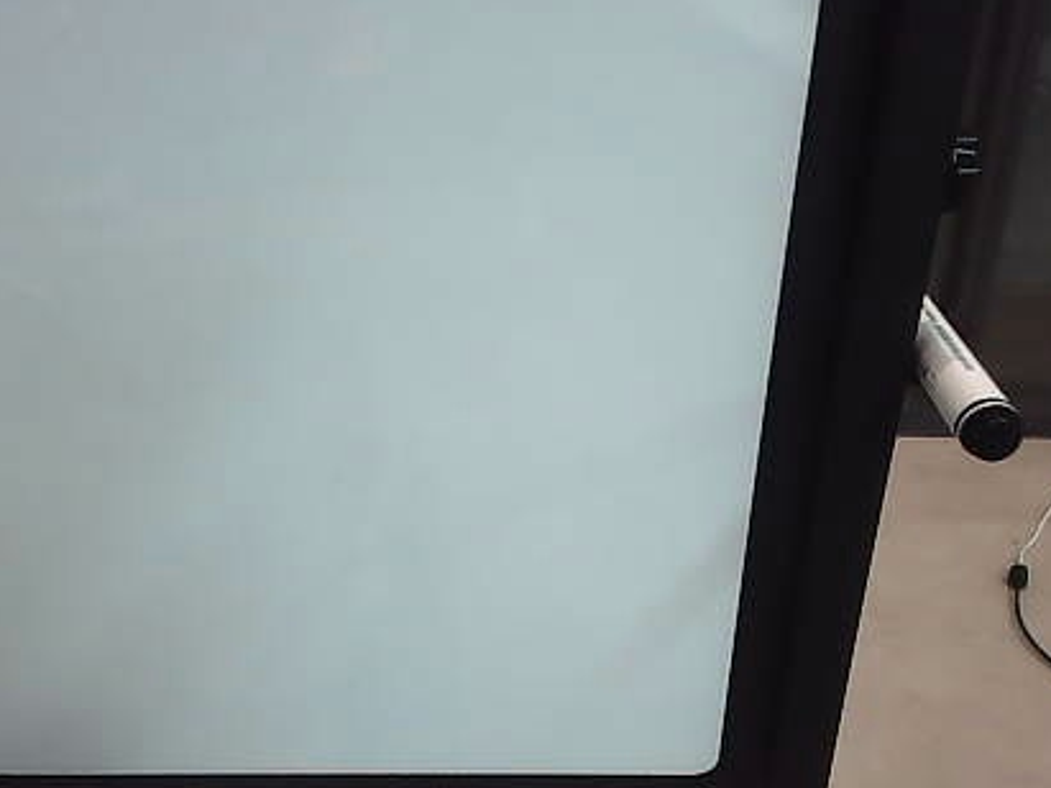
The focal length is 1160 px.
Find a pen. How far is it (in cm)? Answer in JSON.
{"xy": [960, 385], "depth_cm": 33.0}
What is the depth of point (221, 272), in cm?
33.6
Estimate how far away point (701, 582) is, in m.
0.390
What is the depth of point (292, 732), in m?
0.423
